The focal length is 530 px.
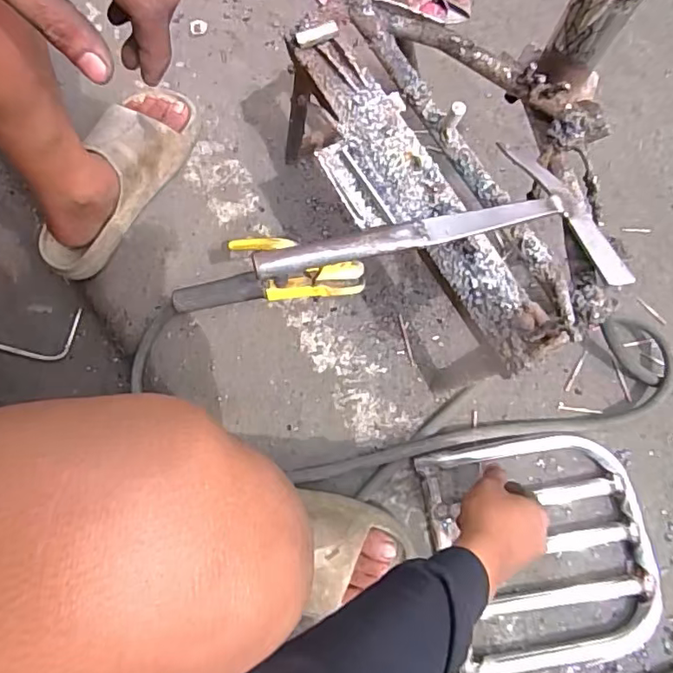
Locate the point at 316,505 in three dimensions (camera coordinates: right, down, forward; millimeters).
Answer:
(-25, 189, 649)

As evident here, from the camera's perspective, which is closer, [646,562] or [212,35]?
[646,562]

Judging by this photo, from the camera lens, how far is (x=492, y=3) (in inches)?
30.63

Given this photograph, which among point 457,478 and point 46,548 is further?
point 457,478

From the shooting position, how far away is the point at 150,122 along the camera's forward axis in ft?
2.27

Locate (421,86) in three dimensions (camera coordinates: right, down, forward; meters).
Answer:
(0.079, -0.238, 0.479)

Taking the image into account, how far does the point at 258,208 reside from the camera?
0.73 metres

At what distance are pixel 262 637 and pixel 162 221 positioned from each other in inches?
25.29

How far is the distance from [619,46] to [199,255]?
686 millimetres

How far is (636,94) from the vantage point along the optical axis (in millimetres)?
748

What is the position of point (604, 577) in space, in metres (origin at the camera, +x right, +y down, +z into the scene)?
(0.308, 0.271, 0.667)

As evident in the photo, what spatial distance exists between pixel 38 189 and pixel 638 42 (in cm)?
85.2

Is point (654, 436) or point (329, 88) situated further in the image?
point (654, 436)

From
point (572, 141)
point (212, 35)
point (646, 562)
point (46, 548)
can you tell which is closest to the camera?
point (46, 548)

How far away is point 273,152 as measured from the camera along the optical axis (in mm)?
744

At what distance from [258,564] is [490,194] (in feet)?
1.25

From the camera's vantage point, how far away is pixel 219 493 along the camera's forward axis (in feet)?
0.65

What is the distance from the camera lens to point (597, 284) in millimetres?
450

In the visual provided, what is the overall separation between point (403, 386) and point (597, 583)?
309mm

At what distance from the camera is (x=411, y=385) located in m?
0.70

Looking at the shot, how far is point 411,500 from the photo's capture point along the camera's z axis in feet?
2.26

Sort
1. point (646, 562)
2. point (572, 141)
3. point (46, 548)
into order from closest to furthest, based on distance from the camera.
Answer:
point (46, 548), point (572, 141), point (646, 562)

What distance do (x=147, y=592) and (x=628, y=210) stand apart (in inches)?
29.92
